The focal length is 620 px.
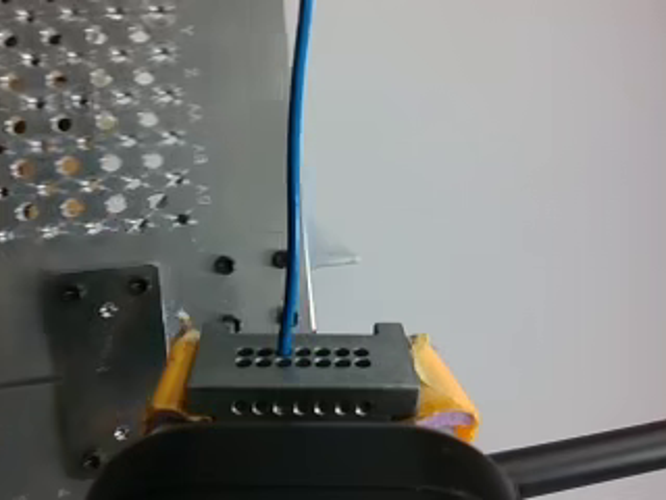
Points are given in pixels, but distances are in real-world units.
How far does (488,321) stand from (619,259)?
0.316 feet

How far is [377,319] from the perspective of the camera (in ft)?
1.217

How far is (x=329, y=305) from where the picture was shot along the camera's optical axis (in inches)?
14.13

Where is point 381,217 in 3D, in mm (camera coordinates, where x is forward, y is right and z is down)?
(367, 28, -19)

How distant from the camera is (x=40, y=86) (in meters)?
0.289

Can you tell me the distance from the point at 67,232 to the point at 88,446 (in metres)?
0.103

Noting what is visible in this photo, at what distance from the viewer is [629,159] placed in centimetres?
40.9

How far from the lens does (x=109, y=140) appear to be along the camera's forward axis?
298mm

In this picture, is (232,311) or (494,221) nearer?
(232,311)

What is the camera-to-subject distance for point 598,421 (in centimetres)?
41.3

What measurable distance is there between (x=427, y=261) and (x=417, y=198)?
0.038 m

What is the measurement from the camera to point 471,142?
38.1 cm

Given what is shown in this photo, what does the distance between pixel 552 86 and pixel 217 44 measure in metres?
0.207

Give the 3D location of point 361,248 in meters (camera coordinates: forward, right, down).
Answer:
(0.364, 0.016, -0.001)

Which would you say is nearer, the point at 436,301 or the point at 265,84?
the point at 265,84

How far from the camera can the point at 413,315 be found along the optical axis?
0.376 m

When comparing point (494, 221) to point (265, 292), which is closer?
point (265, 292)

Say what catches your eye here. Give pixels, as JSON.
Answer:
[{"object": "blue cable", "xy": [294, 178]}, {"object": "dark connector block", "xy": [302, 369]}]
